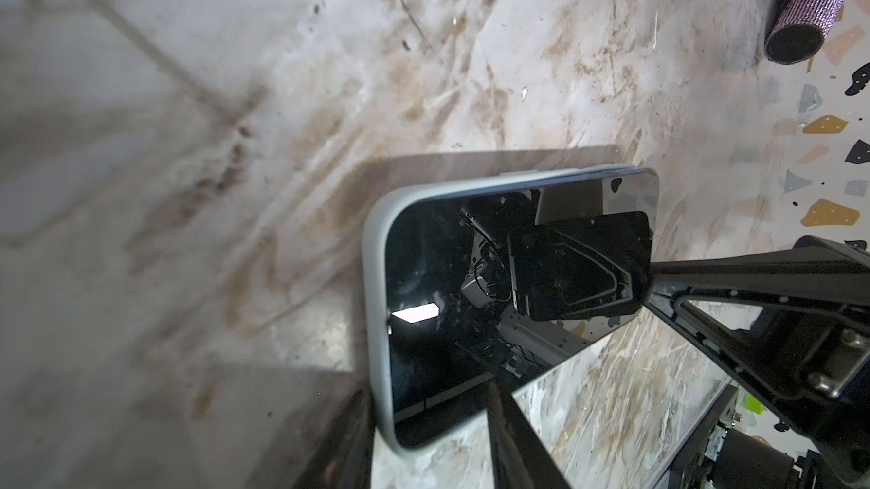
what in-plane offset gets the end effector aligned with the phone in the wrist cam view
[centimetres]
2.7 cm right, 2.6 cm up.
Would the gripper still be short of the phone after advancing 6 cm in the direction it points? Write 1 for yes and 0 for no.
0
